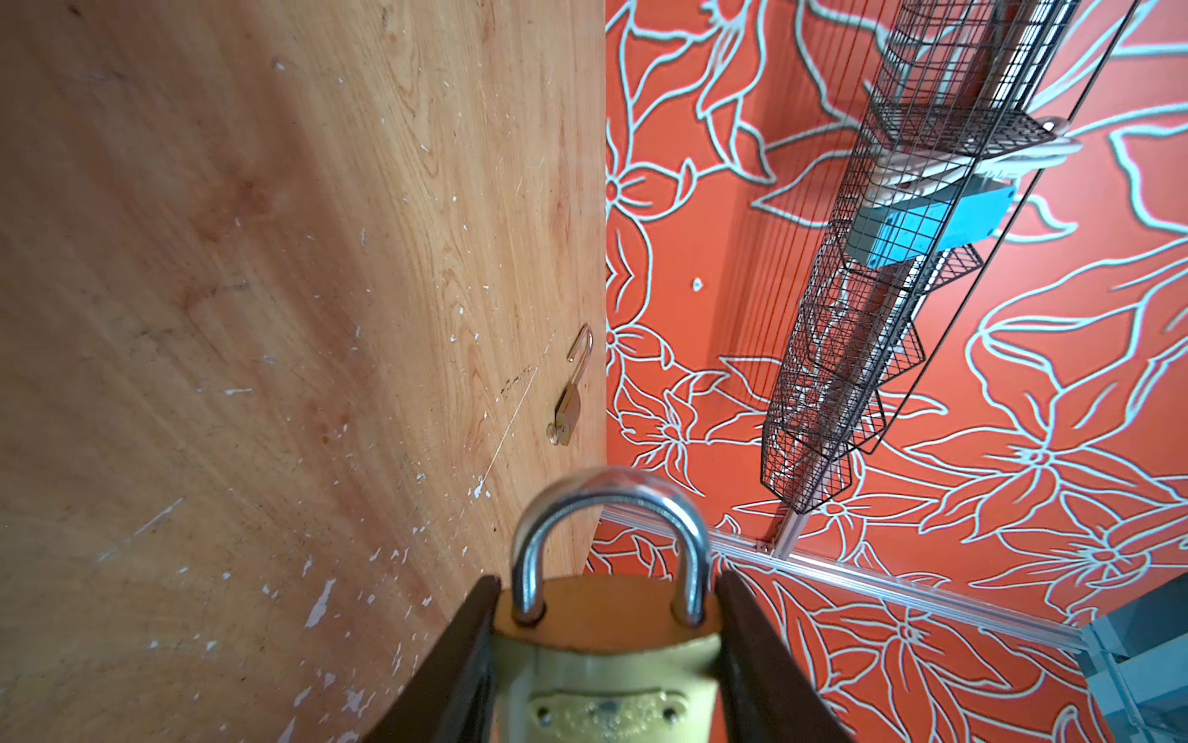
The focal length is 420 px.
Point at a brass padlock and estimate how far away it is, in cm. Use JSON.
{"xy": [567, 411], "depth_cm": 49.3}
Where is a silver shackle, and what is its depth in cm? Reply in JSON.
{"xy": [600, 486], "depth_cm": 7.6}
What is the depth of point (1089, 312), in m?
0.480
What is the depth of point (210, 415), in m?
0.137
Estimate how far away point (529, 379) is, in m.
0.398
